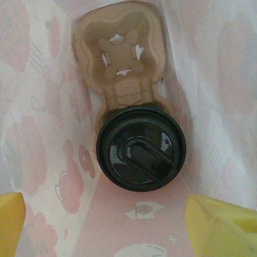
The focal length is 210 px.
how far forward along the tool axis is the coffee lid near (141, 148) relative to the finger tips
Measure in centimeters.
9.8 centimeters
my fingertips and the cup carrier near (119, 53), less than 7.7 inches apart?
No
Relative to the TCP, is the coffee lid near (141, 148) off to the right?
Yes
